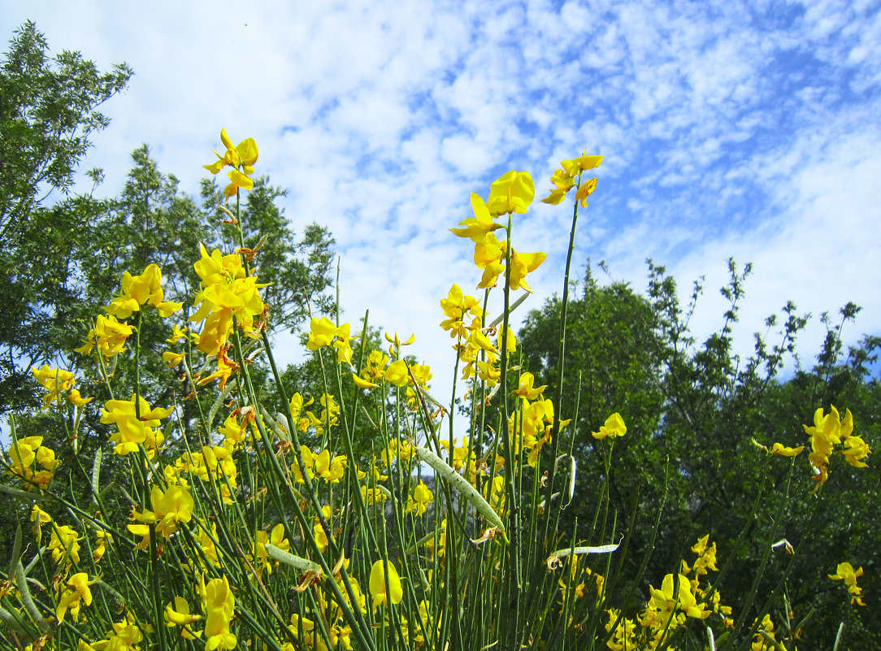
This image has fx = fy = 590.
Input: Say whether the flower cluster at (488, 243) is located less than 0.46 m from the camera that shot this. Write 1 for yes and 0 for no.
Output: 1
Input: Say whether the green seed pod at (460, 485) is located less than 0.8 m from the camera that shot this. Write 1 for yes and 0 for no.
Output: 1
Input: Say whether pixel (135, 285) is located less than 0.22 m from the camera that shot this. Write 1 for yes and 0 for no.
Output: 0
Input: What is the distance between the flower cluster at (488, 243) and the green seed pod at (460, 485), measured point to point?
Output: 5.8 in
